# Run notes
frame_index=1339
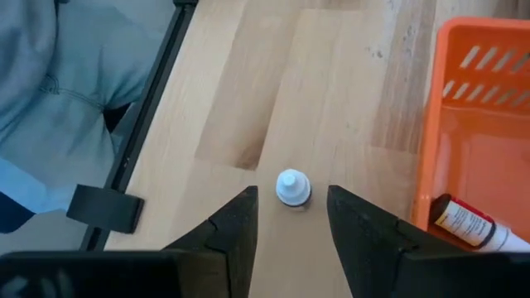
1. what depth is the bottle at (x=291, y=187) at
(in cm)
12.6cm.
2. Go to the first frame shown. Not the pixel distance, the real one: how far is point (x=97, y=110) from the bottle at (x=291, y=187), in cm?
54.8cm.
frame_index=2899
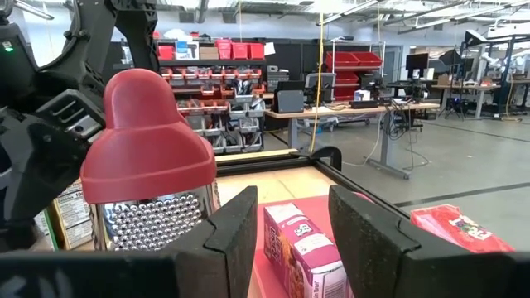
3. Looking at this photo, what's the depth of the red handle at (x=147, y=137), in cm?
14.6cm.
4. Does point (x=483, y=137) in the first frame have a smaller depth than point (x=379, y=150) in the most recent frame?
Yes.
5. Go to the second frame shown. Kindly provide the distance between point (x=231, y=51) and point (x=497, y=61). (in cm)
550.3cm.
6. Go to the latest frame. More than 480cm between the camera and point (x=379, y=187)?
No.
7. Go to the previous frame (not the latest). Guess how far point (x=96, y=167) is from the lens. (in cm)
51.6cm.
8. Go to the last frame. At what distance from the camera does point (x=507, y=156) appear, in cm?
332.0cm.
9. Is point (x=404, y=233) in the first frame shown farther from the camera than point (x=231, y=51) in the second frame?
No.
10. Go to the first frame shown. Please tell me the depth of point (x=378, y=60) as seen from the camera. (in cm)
18.1cm.
